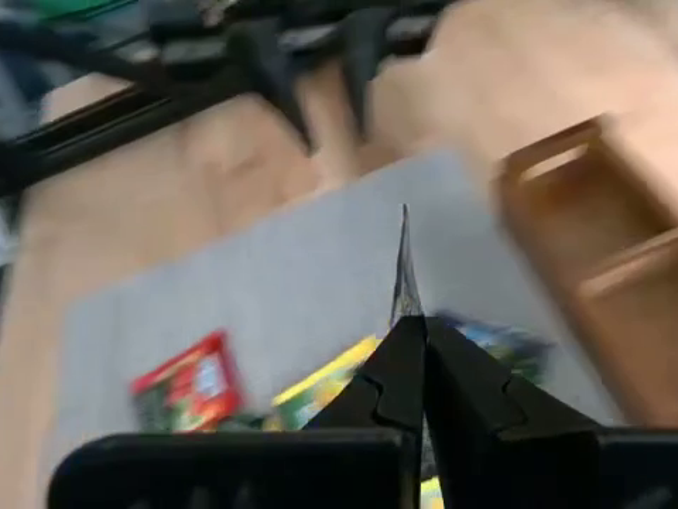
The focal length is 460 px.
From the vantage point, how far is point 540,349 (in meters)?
0.262

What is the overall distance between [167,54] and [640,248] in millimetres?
295

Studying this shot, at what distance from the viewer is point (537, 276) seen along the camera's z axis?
11.30 inches

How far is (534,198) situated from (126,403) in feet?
1.044

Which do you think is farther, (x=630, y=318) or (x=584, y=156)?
(x=584, y=156)

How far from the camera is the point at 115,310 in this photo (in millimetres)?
392

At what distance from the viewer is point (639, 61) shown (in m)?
0.357

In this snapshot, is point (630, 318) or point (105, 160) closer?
point (630, 318)

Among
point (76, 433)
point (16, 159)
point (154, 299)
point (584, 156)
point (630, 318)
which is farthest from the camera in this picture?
point (16, 159)

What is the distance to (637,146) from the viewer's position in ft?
1.035

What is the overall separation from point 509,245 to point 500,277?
0.027 m

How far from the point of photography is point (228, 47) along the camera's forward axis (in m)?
0.268

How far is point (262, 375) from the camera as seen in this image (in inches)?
12.39

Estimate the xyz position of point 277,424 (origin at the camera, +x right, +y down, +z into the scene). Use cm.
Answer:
(-3.8, 10.6, 28.9)

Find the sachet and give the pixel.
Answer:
(404, 269)

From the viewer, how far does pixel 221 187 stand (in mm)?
434

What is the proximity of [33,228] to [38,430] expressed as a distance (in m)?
0.227

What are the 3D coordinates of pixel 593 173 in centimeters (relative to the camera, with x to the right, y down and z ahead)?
(16.7, -5.3, 28.4)
